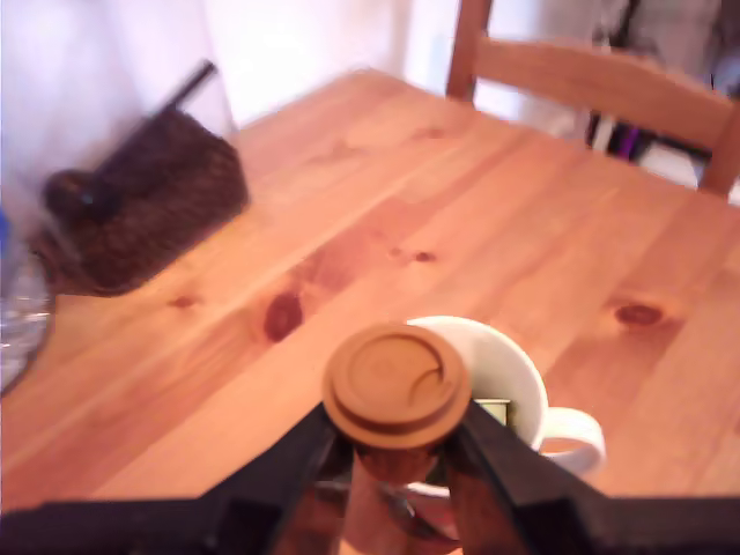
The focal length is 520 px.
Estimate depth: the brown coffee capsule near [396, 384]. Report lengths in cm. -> approximately 10.6 centimetres
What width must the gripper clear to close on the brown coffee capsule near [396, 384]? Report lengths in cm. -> approximately 3.1 centimetres
